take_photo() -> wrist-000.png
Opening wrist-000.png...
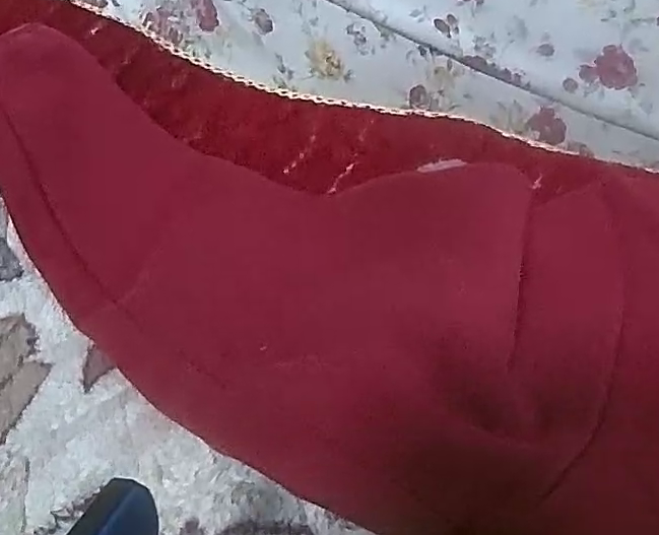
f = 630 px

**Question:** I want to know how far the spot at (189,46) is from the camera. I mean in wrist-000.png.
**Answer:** 40cm.

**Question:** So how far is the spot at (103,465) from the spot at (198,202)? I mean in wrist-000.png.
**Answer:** 14cm.

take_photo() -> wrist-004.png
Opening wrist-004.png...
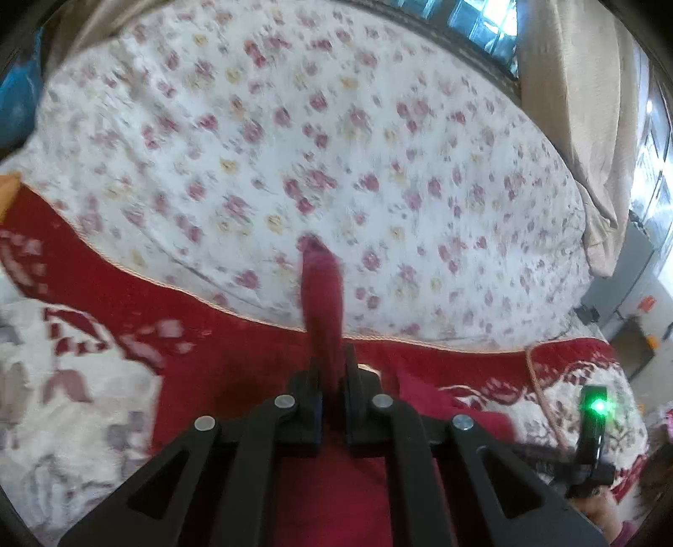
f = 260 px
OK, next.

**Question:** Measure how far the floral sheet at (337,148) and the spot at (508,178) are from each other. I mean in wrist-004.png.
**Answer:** 35cm.

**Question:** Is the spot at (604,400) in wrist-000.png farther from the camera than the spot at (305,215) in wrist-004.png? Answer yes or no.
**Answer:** No.

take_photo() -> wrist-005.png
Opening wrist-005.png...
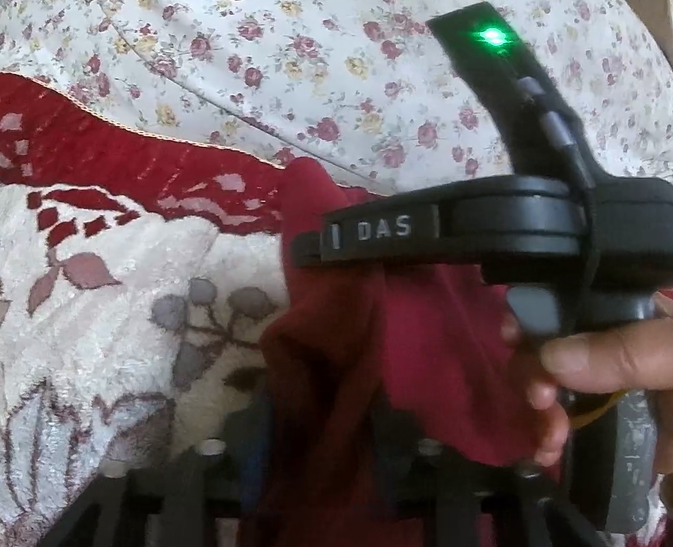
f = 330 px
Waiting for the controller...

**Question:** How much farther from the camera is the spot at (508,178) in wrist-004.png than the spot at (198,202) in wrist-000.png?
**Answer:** 10cm.

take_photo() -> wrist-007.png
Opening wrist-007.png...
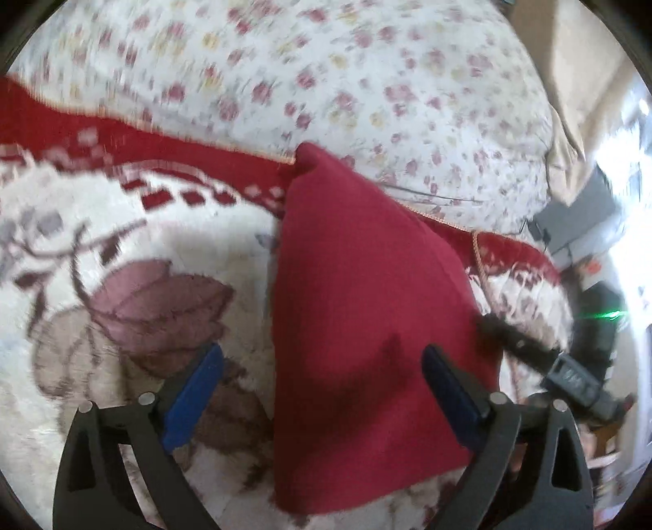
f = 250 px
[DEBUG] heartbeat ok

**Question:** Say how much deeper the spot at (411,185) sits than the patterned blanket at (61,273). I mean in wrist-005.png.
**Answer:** 19cm.

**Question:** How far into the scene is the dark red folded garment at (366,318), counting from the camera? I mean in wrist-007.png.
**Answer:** 13cm.

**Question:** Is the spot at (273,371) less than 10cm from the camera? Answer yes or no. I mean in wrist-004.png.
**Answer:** No.

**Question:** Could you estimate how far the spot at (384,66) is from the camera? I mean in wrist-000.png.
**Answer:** 36cm.

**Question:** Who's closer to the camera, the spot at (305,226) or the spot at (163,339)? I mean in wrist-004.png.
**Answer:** The spot at (163,339).

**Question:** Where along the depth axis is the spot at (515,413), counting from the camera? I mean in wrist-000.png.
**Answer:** 16cm.

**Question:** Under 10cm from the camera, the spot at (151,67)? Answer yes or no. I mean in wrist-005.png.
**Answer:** No.

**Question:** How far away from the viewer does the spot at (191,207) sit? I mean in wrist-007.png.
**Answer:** 18cm.

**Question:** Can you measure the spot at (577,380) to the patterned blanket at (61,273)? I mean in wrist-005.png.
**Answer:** 29cm.

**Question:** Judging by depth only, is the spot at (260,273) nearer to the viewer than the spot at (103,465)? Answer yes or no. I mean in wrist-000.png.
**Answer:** No.

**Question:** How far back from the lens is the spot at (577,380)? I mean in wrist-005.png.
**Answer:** 8cm.

